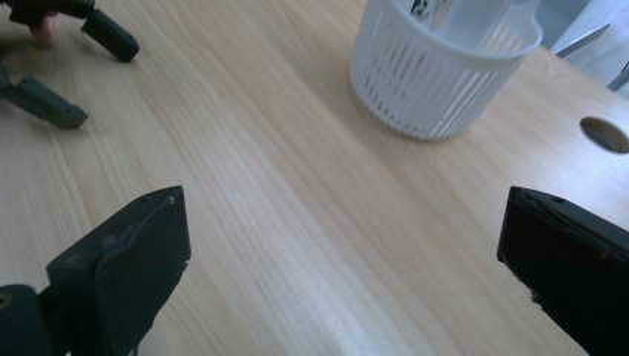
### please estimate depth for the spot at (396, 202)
0.237 meters

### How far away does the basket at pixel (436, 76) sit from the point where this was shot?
0.214 meters

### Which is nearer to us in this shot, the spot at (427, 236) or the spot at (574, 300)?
the spot at (574, 300)

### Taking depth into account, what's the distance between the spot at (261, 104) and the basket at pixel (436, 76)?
0.140 meters

